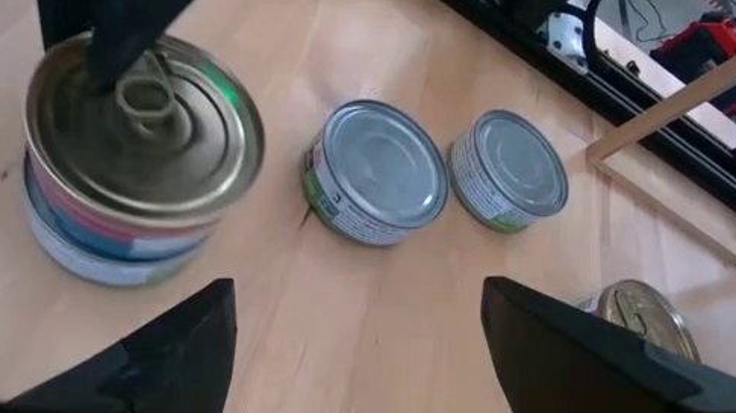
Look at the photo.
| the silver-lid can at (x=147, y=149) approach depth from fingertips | 7.7 cm |
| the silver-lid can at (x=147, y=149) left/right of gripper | left |
